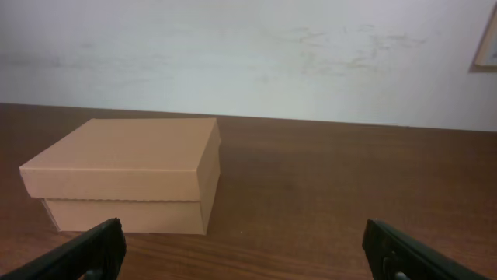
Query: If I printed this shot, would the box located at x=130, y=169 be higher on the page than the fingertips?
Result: Yes.
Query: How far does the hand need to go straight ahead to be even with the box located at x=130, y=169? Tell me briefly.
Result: 0.154 meters forward.
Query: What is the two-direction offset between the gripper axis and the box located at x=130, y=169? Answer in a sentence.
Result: The gripper should go 0.123 meters to the left and 0.068 meters down.
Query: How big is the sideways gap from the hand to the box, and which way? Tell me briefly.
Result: From here, 0.123 meters to the left.
